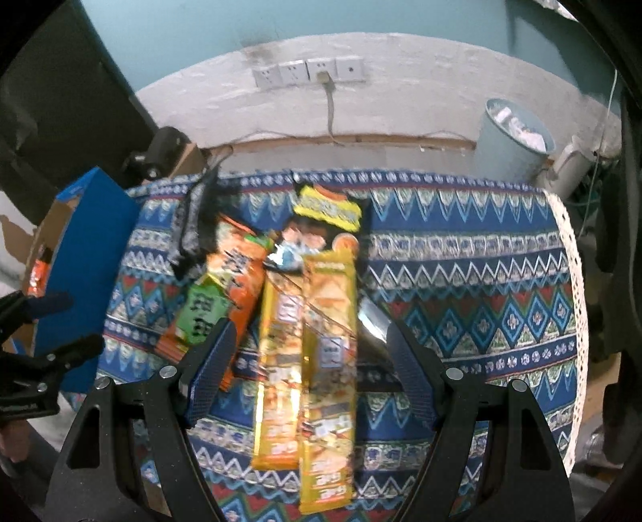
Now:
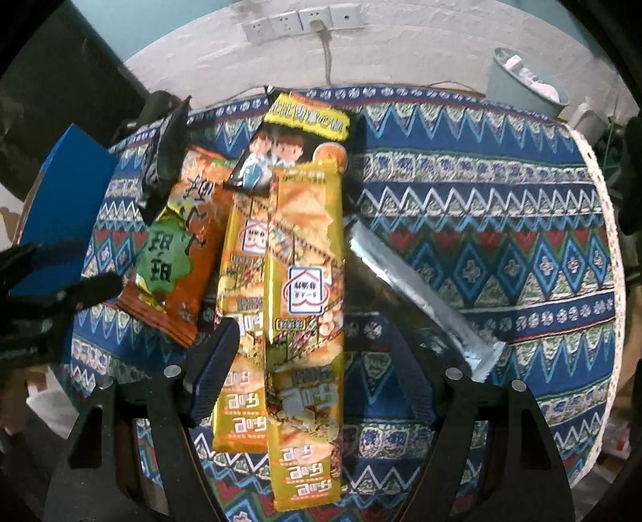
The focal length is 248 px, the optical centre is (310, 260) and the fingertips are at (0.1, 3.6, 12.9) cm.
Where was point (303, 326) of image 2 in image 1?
[329, 377]
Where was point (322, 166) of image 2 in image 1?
[341, 255]
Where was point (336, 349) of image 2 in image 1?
[351, 391]
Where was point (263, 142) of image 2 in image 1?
[294, 232]
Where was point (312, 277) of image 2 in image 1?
[336, 343]
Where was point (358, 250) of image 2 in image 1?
[363, 318]
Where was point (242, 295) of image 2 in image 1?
[279, 353]
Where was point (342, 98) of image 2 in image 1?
[354, 183]
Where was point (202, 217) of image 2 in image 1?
[239, 286]
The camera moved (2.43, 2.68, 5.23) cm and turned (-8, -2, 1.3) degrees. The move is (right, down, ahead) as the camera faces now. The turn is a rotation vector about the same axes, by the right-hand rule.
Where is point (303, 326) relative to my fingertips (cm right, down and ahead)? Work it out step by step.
In image 1: (329, 377)
Lens distortion: small
Without the rotation = (329, 377) rotated by (8, 2, -1.3) degrees = (339, 337)
Disparity in x = 339 - 303 = 36 px
Pixels from centre = 339 - 310 = 29 px
Depth = (focal length * move right - pixels from centre * move ahead) / disparity = (248 * 2.43 - 29 * 5.23) / 36 = (602.64 - 151.67) / 36 = 450.97 / 36 = 12.5 cm
Right of the camera = (x - centre x) * depth / focal length = (303 - 310) * 12.5 / 248 = -0.4 cm
Down from the camera = (y - centre y) * depth / focal length = (326 - 260) * 12.5 / 248 = 3.3 cm
From the fingertips = (right, down, depth) - fingertips = (-0.4, 3.3, 12.5) - (0.1, 3.6, 12.9) = (-0.5, -0.3, -0.4) cm
Is that point where the fingertips would close? yes
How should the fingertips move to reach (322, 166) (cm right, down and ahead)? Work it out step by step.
In image 1: (341, 255)
Lens distortion: too large to triangulate
Estimated depth ≈ 14.5 cm
Right of the camera ≈ 0.8 cm
Down from the camera ≈ -5.8 cm
From the fingertips = (right, down, depth) - fingertips = (0.8, -5.8, 14.5) - (0.1, 3.6, 12.9) = (0.7, -9.4, 1.6) cm
Is that point where the fingertips would close? no
